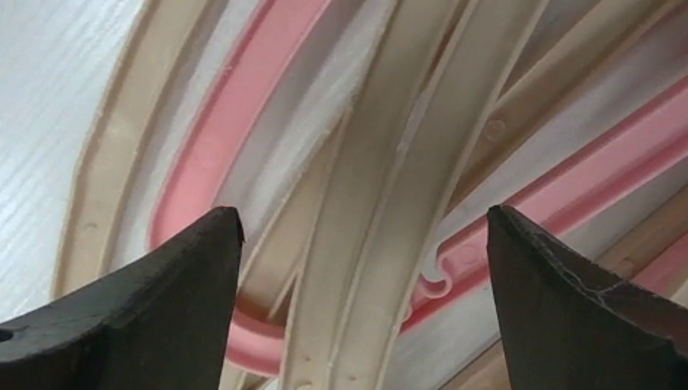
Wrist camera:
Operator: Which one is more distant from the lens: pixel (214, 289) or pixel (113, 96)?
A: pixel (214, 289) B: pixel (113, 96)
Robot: B: pixel (113, 96)
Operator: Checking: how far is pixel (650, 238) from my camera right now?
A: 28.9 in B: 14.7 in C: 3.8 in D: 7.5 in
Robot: D: 7.5 in
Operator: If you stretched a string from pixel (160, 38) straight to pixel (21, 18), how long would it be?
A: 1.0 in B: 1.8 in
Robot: B: 1.8 in
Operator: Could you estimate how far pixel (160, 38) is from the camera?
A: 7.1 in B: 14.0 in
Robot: A: 7.1 in
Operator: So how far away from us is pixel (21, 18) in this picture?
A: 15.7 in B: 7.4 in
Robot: B: 7.4 in
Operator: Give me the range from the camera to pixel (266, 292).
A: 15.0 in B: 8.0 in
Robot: B: 8.0 in
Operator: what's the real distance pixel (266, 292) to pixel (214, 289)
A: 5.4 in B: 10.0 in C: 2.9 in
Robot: C: 2.9 in
